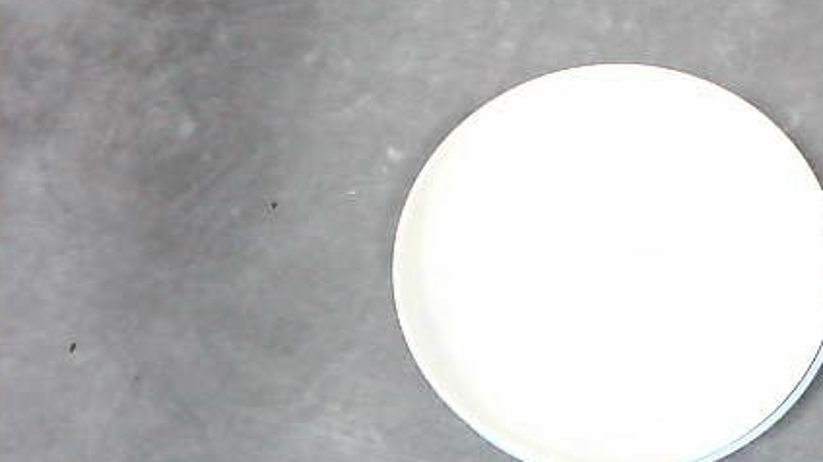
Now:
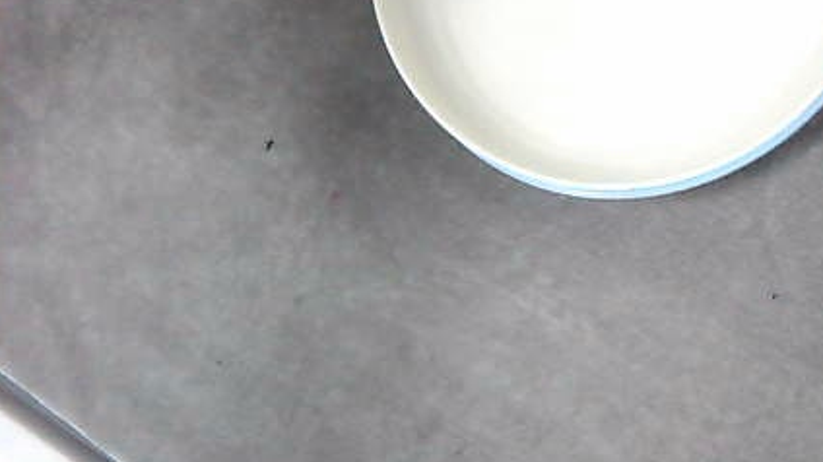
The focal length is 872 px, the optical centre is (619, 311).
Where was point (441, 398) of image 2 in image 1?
out of view
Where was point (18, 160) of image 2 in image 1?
out of view
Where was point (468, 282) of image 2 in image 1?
[266, 424]
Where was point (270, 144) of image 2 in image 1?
[72, 347]
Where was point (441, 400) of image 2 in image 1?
out of view
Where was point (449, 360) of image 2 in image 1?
out of view
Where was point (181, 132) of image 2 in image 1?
out of view
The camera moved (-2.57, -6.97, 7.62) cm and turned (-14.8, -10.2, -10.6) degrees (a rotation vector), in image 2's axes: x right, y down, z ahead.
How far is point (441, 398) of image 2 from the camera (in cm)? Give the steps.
Match in image 1: out of view, so can't triangulate
Estimated depth ≈ 35.3 cm
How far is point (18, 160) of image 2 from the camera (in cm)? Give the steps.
Match in image 1: out of view, so can't triangulate
Estimated depth ≈ 42.6 cm
